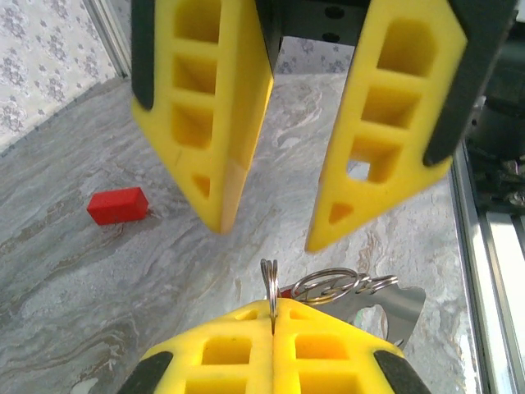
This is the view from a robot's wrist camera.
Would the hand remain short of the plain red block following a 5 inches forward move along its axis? Yes
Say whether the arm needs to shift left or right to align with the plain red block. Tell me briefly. Left, as far as I can tell.
